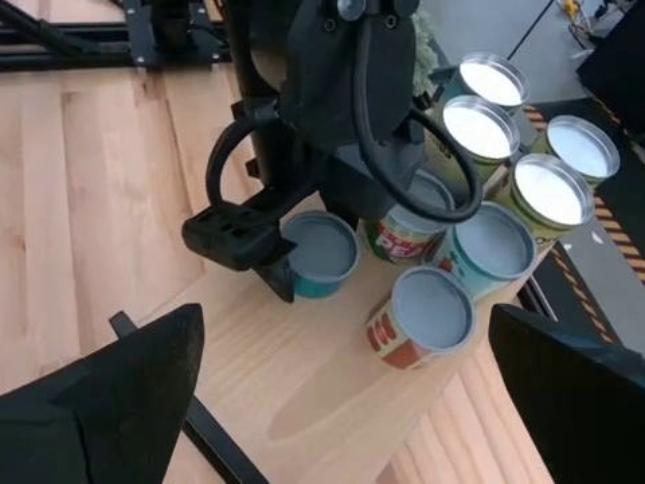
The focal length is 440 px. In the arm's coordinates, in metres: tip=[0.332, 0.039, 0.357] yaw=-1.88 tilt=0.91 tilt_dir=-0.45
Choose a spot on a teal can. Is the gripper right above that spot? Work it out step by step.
Teal can: at (325, 254)
Going straight down, the gripper lands at: (270, 434)
Gap right in the image ≈ 0.035 m
Gap up in the image ≈ 0.132 m
Image right, in the arm's axes = (cos(yaw), sin(yaw)) = (cos(-1.88), sin(-1.88)) = (-0.304, -0.953)
Image up, in the arm's axes = (-sin(yaw), cos(yaw)) = (0.953, -0.304)
Move = gap right · image right + gap up · image up = 0.035 · (-0.304, -0.953) + 0.132 · (0.953, -0.304) = (0.115, -0.073) m
New position = tip + move = (0.332, 0.039) + (0.115, -0.073) = (0.447, -0.034) m
Distance to move = √(0.115² + (-0.073)²) = 0.136 m
Lined up (within 0.02 m)? 0.136 ≥ 0.02, so no
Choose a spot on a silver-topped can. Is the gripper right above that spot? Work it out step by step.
Silver-topped can: at (547, 195)
Going straight down, the gripper lands at: (270, 434)
Gap right in the image ≈ 0.196 m
Gap up in the image ≈ 0.163 m
Image right, in the arm's axes = (cos(yaw), sin(yaw)) = (cos(-1.88), sin(-1.88)) = (-0.304, -0.953)
Image up, in the arm's axes = (-sin(yaw), cos(yaw)) = (0.953, -0.304)
Move = gap right · image right + gap up · image up = 0.196 · (-0.304, -0.953) + 0.163 · (0.953, -0.304) = (0.096, -0.236) m
New position = tip + move = (0.332, 0.039) + (0.096, -0.236) = (0.428, -0.197) m
Distance to move = √(0.096² + (-0.236)²) = 0.255 m
Lined up (within 0.02 m)? 0.255 ≥ 0.02, so no
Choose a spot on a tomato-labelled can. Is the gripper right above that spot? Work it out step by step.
Tomato-labelled can: at (421, 321)
Going straight down, the gripper lands at: (270, 434)
Gap right in the image ≈ 0.098 m
Gap up in the image ≈ 0.070 m
Image right, in the arm's axes = (cos(yaw), sin(yaw)) = (cos(-1.88), sin(-1.88)) = (-0.304, -0.953)
Image up, in the arm's axes = (-sin(yaw), cos(yaw)) = (0.953, -0.304)
Move = gap right · image right + gap up · image up = 0.098 · (-0.304, -0.953) + 0.070 · (0.953, -0.304) = (0.037, -0.115) m
New position = tip + move = (0.332, 0.039) + (0.037, -0.115) = (0.369, -0.076) m
Distance to move = √(0.037² + (-0.115)²) = 0.121 m
Lined up (within 0.02 m)? 0.121 ≥ 0.02, so no
